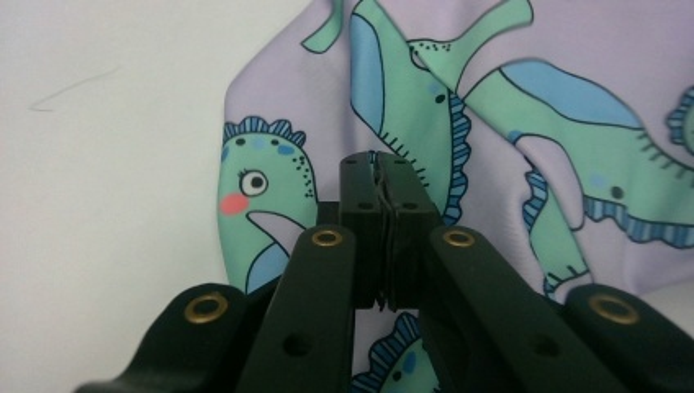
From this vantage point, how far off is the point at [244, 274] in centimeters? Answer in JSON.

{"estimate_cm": 9.4}

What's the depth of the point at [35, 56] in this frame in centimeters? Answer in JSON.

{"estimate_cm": 14.8}

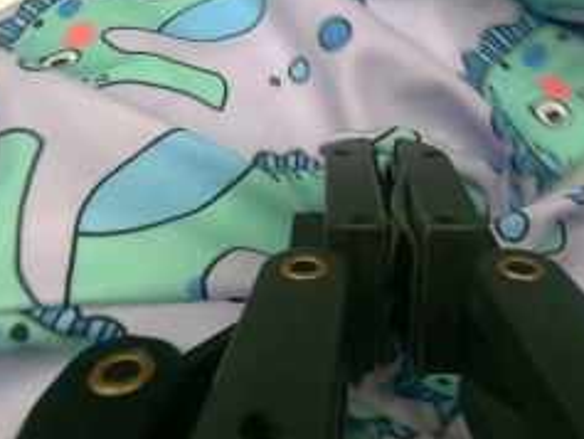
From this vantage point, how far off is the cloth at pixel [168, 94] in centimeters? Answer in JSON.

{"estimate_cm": 15.2}

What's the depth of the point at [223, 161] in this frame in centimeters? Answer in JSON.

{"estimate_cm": 11.7}

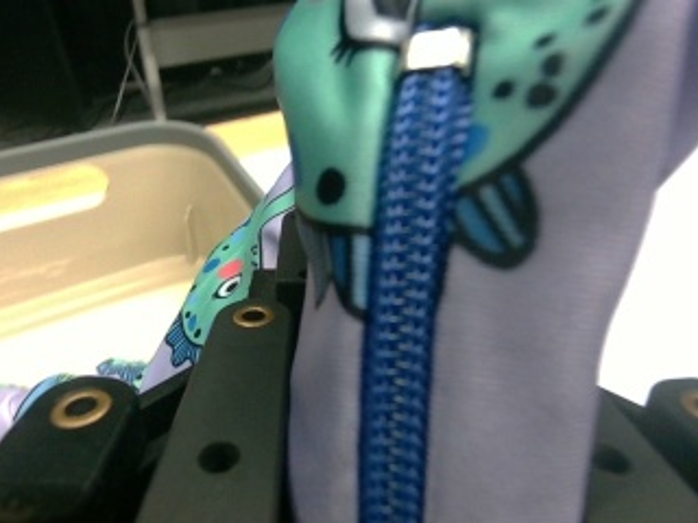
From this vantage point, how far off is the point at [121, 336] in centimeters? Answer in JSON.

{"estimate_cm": 24.6}

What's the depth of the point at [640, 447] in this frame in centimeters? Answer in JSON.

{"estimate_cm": 6.0}

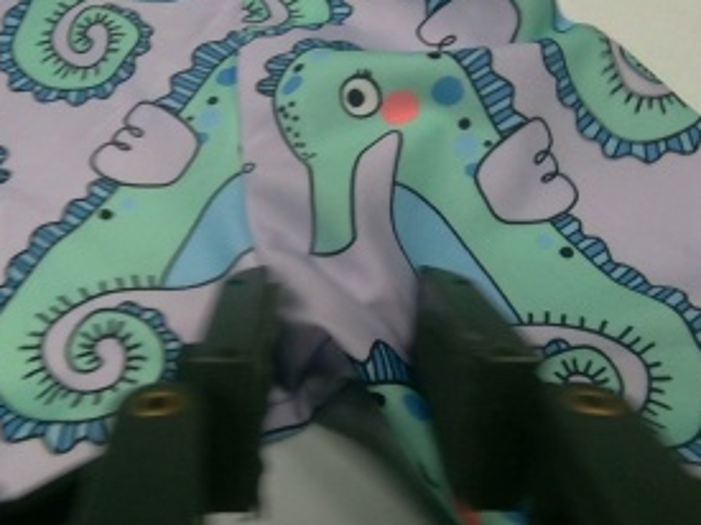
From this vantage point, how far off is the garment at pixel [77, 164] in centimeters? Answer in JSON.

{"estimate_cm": 11.2}

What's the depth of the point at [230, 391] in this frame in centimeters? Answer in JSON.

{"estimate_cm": 7.4}

